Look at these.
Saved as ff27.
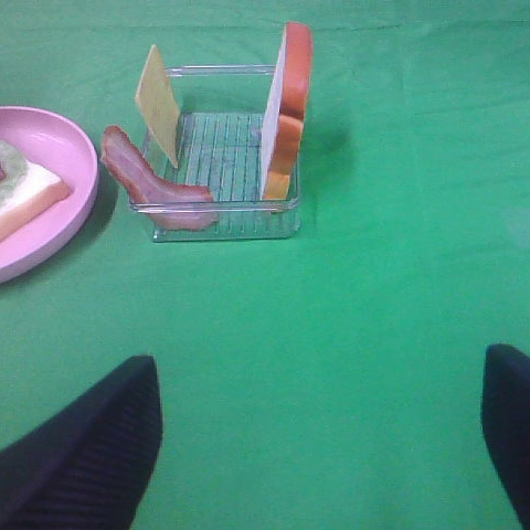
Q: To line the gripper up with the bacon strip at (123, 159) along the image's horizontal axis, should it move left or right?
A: Left
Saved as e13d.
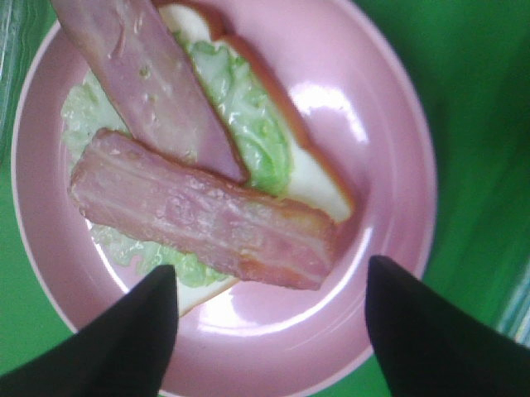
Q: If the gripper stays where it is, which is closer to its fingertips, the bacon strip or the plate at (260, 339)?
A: The bacon strip
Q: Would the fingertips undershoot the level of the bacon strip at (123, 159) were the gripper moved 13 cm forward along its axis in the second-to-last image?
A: Yes
